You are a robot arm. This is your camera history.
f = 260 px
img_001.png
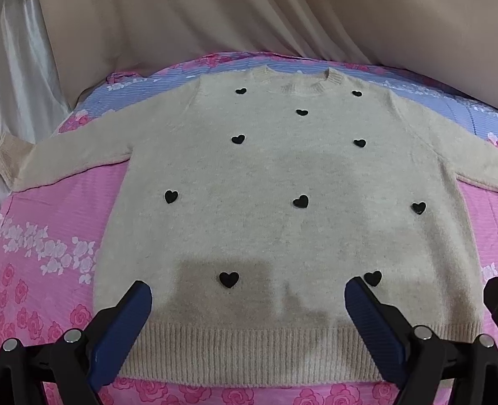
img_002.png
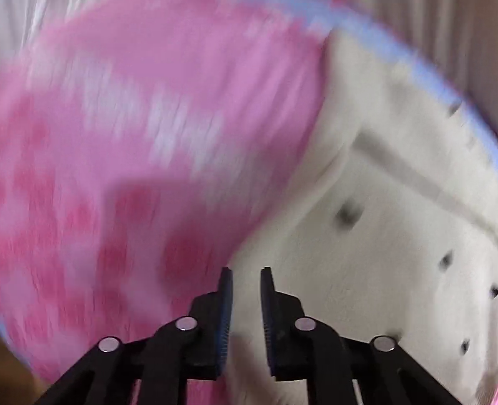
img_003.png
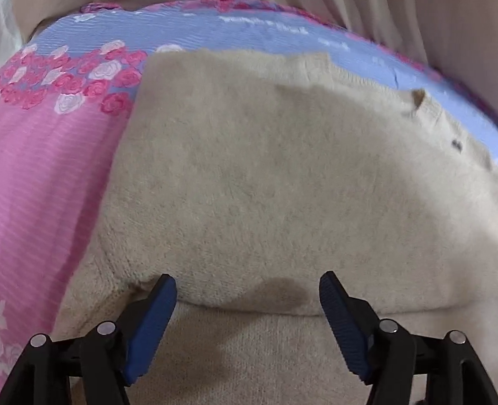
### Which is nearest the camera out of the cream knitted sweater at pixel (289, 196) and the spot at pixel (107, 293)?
spot at pixel (107, 293)

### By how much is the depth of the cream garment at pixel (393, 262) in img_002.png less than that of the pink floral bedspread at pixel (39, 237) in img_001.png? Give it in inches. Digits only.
4.1

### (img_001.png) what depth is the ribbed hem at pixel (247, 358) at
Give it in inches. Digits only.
8.4

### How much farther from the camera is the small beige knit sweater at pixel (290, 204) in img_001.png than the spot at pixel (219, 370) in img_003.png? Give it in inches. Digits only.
7.9

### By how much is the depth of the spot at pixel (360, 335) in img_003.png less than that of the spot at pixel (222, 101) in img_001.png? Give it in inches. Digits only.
14.7

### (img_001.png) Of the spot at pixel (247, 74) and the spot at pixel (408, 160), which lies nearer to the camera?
spot at pixel (408, 160)

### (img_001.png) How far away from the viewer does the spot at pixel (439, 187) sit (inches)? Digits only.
12.3

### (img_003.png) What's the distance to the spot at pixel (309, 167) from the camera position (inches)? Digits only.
6.6

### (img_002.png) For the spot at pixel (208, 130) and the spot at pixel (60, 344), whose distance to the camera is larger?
spot at pixel (208, 130)

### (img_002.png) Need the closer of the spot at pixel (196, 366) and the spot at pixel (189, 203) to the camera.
spot at pixel (196, 366)

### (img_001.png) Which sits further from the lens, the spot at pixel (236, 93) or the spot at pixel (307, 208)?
spot at pixel (236, 93)

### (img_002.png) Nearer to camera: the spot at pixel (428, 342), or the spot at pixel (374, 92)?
spot at pixel (428, 342)

